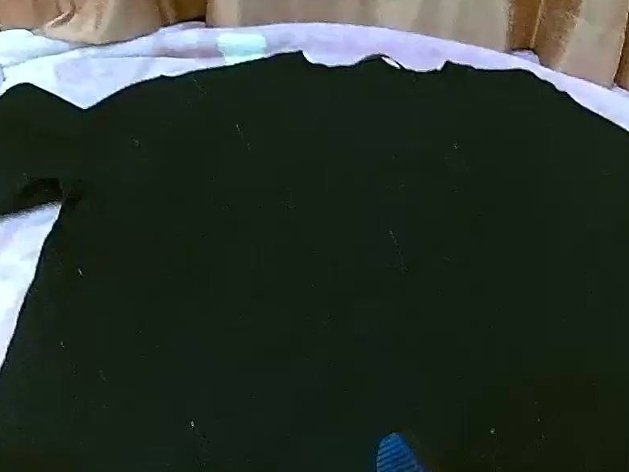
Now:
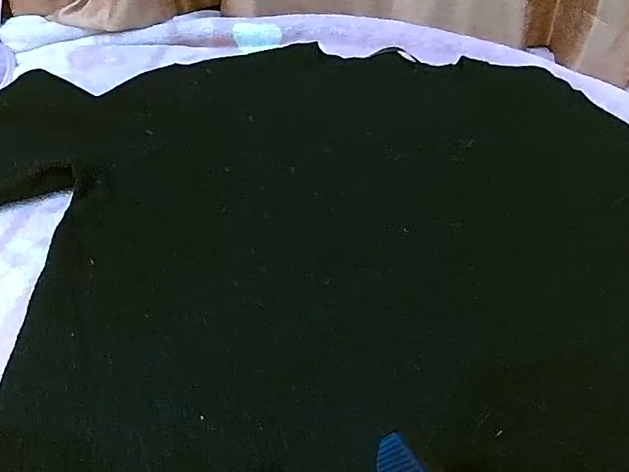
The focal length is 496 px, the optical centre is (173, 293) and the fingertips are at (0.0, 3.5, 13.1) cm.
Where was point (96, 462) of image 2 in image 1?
out of view
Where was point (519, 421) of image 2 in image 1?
[516, 422]
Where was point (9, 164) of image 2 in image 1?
out of view
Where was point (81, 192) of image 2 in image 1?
[69, 204]
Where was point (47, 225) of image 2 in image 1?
[36, 237]
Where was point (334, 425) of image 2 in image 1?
[328, 433]
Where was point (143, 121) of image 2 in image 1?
[130, 133]
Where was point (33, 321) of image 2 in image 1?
[23, 333]
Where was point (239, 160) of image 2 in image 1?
[227, 172]
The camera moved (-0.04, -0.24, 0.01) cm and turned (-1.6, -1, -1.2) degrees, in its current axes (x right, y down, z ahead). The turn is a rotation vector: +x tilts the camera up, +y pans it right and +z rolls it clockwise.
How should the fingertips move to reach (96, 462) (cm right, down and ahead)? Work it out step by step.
In image 1: out of view, so can't triangulate
Depth ~ 17.1 cm
Right of the camera ~ -2.8 cm
Down from the camera ~ 6.1 cm
From the fingertips = (right, down, depth) - fingertips = (-2.8, 6.1, 17.1) - (0.0, 3.5, 13.1) = (-2.8, 2.6, 4.0) cm
Between the fingers? no
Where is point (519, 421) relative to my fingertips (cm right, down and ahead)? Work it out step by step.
In image 1: (516, 422)
Lens distortion: too large to triangulate
Depth ~ 15.3 cm
Right of the camera ~ 13.4 cm
Down from the camera ~ 5.0 cm
From the fingertips = (right, down, depth) - fingertips = (13.4, 5.0, 15.3) - (0.0, 3.5, 13.1) = (13.4, 1.5, 2.2) cm
Between the fingers? no
